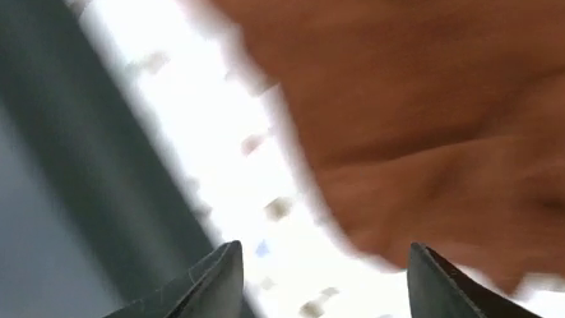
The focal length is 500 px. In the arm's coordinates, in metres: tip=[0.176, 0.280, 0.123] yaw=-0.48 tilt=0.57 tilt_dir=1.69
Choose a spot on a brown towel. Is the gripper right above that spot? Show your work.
Brown towel: at (495, 53)
Going straight down, the gripper lands at: (407, 139)
Offset right in the picture: about 0.037 m
Offset up in the picture: about 0.045 m
Picture right, in the arm's axes = (cos(yaw), sin(yaw)) = (cos(-0.48), sin(-0.48)) = (0.887, -0.462)
Picture up, in the arm's axes = (-sin(yaw), cos(yaw)) = (0.462, 0.887)
Move = offset right * picture right + offset up * picture up = 0.037 * (0.887, -0.462) + 0.045 * (0.462, 0.887) = (0.054, 0.023) m
Goal = tip + move = (0.176, 0.280) + (0.054, 0.023) = (0.230, 0.303) m
Length of the move = sqrt(0.054^2 + 0.023^2) = 0.059 m
Lined up (within 0.02 m)? 0.059 >= 0.02, so no
